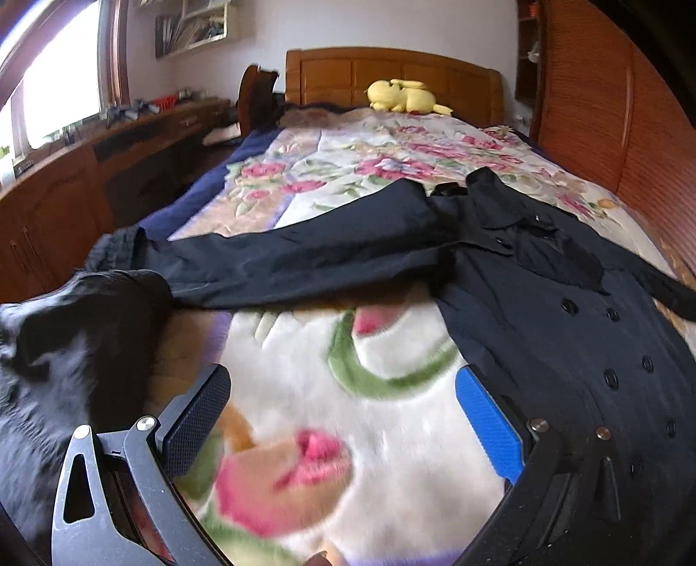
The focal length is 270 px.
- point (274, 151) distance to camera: 29.4 inches
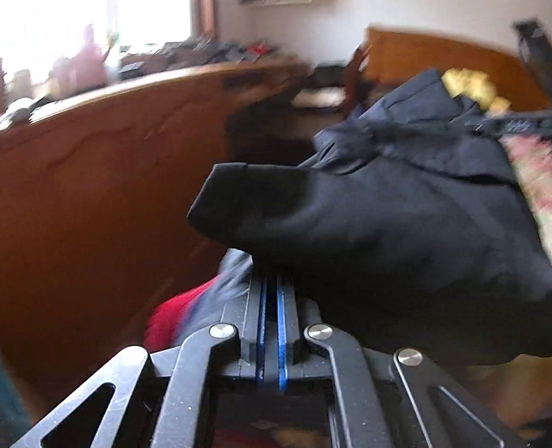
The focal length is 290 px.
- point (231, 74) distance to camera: 41.5 inches
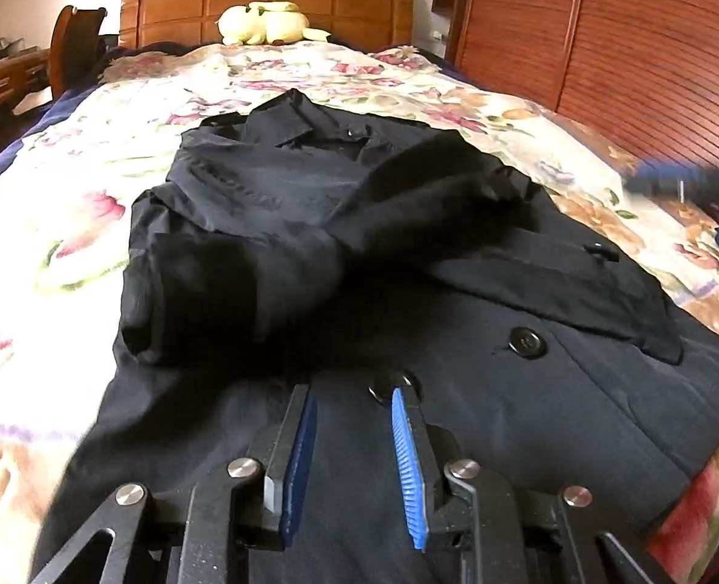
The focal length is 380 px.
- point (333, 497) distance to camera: 5.5 inches
